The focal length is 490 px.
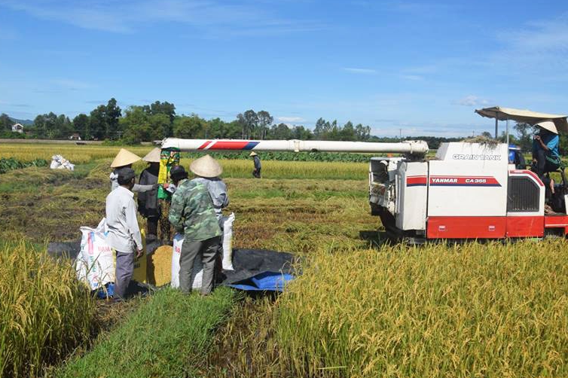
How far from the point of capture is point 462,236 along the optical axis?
7024 millimetres

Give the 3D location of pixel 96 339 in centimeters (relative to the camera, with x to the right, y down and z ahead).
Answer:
(-176, 141, 477)

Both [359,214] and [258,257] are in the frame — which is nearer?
[258,257]

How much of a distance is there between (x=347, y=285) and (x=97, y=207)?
10188 mm

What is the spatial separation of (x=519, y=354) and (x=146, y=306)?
3.53m

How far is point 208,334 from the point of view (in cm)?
484

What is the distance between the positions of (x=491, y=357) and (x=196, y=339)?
8.30 ft

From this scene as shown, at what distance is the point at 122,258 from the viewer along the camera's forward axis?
19.2 ft

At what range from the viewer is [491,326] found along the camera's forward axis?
12.2 feet

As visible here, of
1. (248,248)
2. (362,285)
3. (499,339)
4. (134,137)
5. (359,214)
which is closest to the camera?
(499,339)

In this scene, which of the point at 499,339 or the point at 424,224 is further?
the point at 424,224

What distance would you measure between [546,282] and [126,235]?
465 centimetres

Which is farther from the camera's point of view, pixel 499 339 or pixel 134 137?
pixel 134 137

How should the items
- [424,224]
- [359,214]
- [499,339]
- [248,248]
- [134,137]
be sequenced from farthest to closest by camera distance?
[134,137]
[359,214]
[248,248]
[424,224]
[499,339]

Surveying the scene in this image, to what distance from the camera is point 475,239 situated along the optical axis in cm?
687

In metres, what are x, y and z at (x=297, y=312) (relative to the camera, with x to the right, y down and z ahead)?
(0.13, 1.10, 4.45)

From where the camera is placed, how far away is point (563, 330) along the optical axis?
3639 millimetres

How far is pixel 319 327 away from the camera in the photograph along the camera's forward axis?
13.5ft

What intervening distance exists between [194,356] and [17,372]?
1341 millimetres

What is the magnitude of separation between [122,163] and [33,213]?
253 inches

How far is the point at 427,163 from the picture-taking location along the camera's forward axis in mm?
6860

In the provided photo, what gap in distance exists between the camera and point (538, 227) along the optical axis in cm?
724

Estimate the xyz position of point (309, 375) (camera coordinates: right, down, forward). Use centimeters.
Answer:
(21, 150, 402)
